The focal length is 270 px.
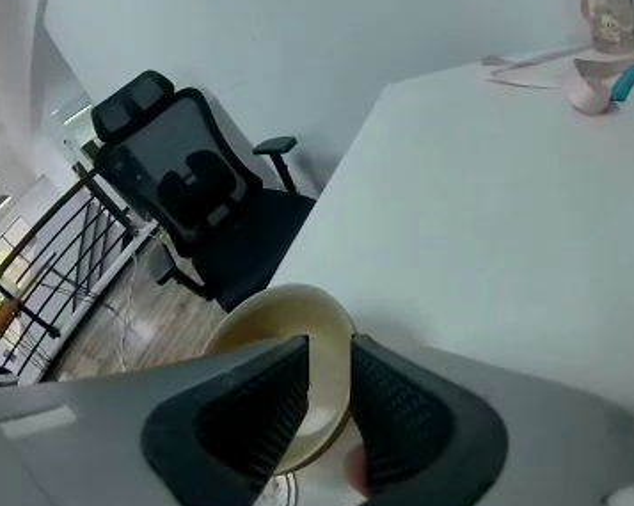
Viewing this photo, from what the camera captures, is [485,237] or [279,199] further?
[279,199]

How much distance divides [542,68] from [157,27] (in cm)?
132.5

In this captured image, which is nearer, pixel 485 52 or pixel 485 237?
pixel 485 237

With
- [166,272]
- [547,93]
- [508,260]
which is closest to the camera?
[508,260]

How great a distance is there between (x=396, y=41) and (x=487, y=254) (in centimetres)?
67.6

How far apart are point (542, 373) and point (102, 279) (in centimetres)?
331.9

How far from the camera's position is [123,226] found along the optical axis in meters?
2.815

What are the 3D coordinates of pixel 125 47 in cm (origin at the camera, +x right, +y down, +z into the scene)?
(-97.5, -96.2, 92.1)

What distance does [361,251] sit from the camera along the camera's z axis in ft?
0.842

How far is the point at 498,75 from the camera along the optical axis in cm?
33.3

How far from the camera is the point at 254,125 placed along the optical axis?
1.032m

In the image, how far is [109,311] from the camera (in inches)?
86.69

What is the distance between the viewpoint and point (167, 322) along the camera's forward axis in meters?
1.705

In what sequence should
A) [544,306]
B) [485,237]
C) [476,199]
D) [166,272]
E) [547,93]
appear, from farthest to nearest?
1. [166,272]
2. [547,93]
3. [476,199]
4. [485,237]
5. [544,306]

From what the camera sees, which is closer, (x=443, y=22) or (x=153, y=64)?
(x=443, y=22)

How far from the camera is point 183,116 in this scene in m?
0.954

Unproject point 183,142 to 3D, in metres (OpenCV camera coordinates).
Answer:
(-0.556, -0.435, 0.981)

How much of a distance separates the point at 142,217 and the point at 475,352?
3.461 meters

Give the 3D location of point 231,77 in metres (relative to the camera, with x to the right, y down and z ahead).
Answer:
(-0.342, -0.666, 0.873)

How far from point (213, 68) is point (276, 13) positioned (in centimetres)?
38.2

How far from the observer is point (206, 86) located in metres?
0.953

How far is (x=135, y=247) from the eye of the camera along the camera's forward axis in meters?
2.689

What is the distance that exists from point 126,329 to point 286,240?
1.814 m
